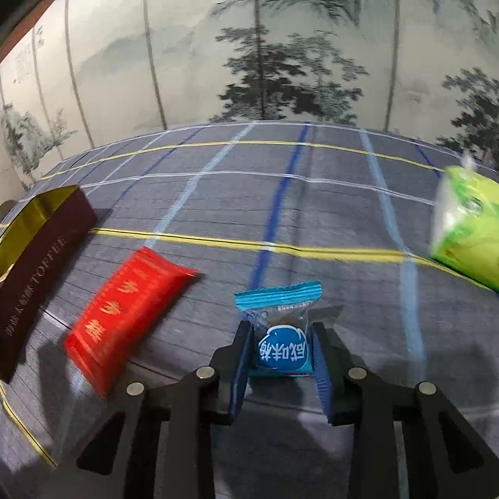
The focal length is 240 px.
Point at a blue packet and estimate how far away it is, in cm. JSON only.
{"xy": [277, 312], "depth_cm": 10.4}
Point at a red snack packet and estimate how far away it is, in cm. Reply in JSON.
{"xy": [128, 304], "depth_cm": 12.3}
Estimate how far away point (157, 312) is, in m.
0.135
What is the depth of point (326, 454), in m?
0.085
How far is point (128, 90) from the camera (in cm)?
68.4
